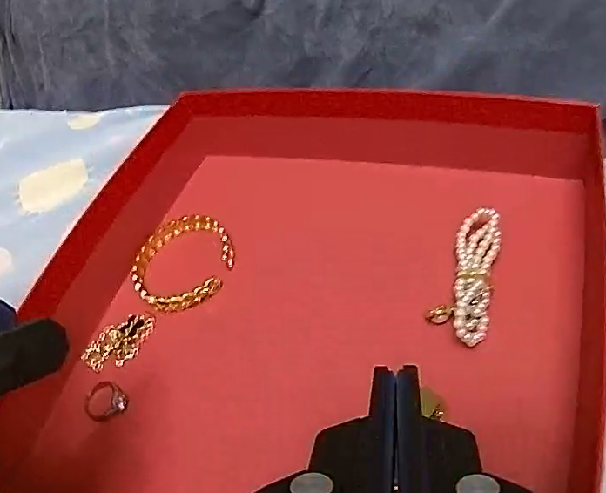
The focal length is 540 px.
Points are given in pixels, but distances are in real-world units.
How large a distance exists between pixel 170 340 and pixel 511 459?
0.541 feet

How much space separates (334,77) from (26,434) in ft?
2.180

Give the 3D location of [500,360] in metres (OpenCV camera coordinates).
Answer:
(0.079, 0.047, 0.204)

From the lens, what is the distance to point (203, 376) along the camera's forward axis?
237mm

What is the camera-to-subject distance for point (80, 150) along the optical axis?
1.274ft

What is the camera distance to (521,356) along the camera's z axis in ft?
0.662

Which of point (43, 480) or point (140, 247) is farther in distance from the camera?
point (140, 247)

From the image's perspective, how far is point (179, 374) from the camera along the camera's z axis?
0.791ft

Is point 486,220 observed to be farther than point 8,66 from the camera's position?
No

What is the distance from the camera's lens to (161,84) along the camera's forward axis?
0.937 m

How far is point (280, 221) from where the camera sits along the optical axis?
28.9cm

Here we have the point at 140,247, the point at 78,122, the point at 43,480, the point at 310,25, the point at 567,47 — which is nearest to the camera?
the point at 43,480

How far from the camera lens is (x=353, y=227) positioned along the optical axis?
0.274 m

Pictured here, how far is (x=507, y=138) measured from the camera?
25.4 cm

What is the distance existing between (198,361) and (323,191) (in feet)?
0.381

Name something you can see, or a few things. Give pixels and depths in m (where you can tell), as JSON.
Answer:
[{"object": "ring", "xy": [105, 400]}, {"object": "gold open bangle", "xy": [182, 265]}, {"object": "thin gold chain", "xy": [118, 341]}, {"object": "pearl bracelet", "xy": [475, 280]}, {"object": "red tray", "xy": [387, 108], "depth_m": 0.272}]

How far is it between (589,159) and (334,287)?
142mm

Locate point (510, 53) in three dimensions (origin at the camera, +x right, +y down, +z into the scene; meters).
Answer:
(0.261, -0.251, 0.622)
